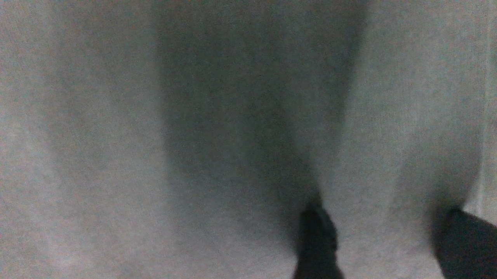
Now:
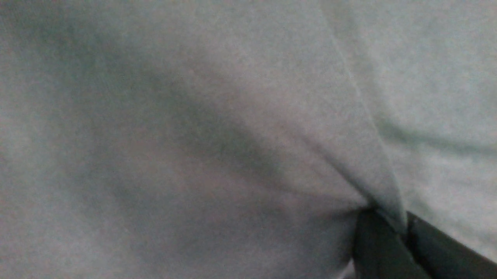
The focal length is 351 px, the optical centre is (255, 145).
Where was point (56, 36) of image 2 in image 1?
out of view
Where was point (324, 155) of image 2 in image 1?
out of view
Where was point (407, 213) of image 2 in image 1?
on the gripper
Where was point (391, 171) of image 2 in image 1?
out of view
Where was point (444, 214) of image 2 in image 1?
out of view
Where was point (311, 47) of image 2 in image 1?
out of view
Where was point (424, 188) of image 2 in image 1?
out of view
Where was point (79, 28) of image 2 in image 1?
out of view
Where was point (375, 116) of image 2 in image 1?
out of view
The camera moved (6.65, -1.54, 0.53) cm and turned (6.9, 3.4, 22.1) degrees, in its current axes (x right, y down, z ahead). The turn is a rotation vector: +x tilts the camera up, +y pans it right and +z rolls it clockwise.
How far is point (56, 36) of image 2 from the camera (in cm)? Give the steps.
In image 1: out of view, so can't triangulate
Depth: about 11.7 cm
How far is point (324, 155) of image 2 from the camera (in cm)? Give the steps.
In image 1: out of view, so can't triangulate
Depth: about 12.6 cm
